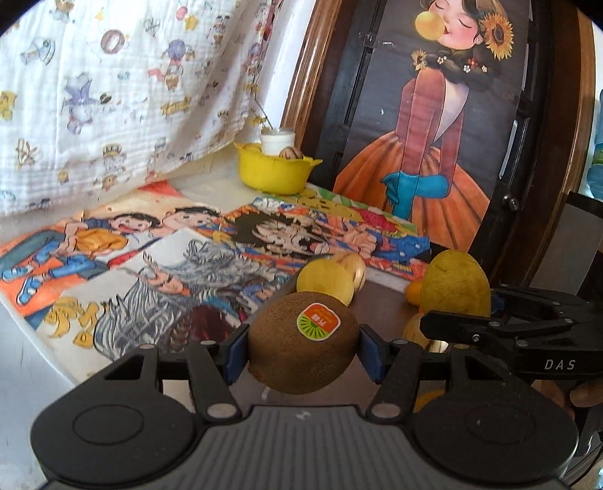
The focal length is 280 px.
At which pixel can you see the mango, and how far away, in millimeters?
(454, 287), 167 millimeters

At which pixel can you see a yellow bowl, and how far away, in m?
[273, 172], 0.597 m

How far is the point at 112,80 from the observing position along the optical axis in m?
0.228

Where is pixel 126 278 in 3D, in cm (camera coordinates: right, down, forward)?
(-17.3, 1.6, 23.3)

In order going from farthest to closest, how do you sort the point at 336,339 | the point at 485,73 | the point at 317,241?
1. the point at 485,73
2. the point at 317,241
3. the point at 336,339

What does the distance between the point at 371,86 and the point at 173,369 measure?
1.027 metres

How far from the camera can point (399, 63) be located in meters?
0.767

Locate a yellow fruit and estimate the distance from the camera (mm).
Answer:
(325, 283), 257 mm

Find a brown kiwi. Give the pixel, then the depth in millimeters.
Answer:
[302, 341], 119 millimeters

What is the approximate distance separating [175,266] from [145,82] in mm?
264

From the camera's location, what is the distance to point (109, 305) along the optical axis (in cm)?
19.0

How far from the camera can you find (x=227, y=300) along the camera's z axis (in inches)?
9.76

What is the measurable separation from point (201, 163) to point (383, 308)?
19.47 inches

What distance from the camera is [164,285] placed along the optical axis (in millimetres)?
247

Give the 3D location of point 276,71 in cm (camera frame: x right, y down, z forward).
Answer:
(-8.1, -56.1, 68.2)

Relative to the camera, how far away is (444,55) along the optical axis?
710 mm

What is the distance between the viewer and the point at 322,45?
0.620m

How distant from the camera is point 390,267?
0.434 m

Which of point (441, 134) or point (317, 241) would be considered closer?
point (317, 241)

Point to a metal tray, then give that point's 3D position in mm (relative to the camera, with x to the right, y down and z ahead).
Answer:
[381,305], at (91, 52, 321)

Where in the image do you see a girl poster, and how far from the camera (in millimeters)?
[433, 132], 843 millimeters

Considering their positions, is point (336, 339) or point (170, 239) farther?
point (170, 239)

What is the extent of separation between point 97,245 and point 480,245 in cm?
117.7
